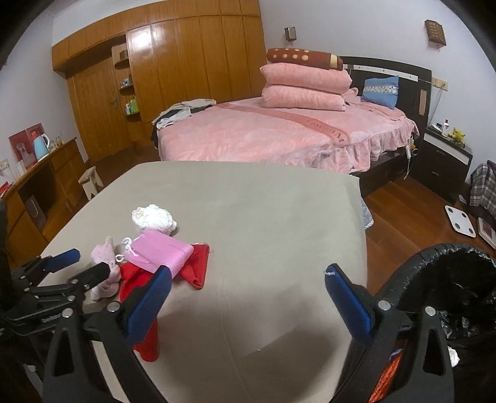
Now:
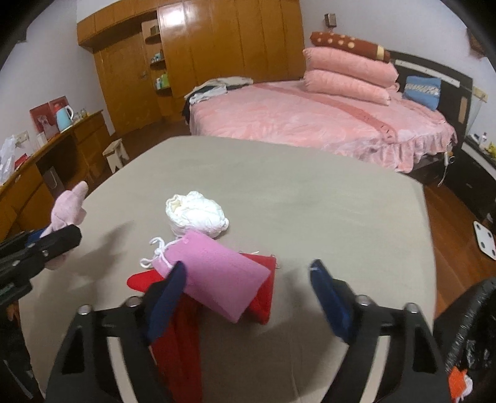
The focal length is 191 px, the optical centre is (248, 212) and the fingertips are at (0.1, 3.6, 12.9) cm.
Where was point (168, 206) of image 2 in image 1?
[133, 215]
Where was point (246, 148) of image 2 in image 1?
[199, 168]
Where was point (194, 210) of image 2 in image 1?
[151, 216]
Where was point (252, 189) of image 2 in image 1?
[198, 200]
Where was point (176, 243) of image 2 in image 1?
[138, 239]
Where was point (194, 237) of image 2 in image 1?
[149, 233]
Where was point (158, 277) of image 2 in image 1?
[129, 265]
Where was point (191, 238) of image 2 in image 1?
[147, 234]
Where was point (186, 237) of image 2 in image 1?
[144, 233]
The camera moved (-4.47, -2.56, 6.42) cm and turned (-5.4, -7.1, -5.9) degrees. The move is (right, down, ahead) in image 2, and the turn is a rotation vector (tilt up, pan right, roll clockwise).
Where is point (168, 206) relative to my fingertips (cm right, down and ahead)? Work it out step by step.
In image 1: (133, 215)
Lens distortion: noticeable, but triangulation still works here
Corrected for the turn = (133, 215) rotated by (5.4, 7.1, 5.9) degrees = (164, 187)
Disparity in y = 187 - 206 = -19 px
Pixels from centre = 187 - 212 = -25 px
Depth = (focal length · move down - pixels from centre · move ahead) / disparity = (191 · (-2.56) - (-25) · 6.42) / (-19) = (-488.96 - (-160.5)) / (-19) = -328.46 / (-19) = 17.3 cm
Right of the camera ≈ -7.7 cm
Down from the camera ≈ -0.5 cm
From the fingertips = (right, down, depth) - fingertips = (-7.7, -0.5, 17.3) - (0.1, 3.6, 12.9) = (-7.8, -4.1, 4.4) cm
Would the fingertips close on that exact spot? no
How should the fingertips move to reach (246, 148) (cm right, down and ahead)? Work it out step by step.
In image 1: (199, 168)
Lens distortion: too large to triangulate
Estimated depth ≈ 33.5 cm
Right of the camera ≈ -0.3 cm
Down from the camera ≈ -11.5 cm
From the fingertips = (right, down, depth) - fingertips = (-0.3, -11.5, 33.5) - (0.1, 3.6, 12.9) = (-0.4, -15.1, 20.6) cm
Would the fingertips close on that exact spot? no
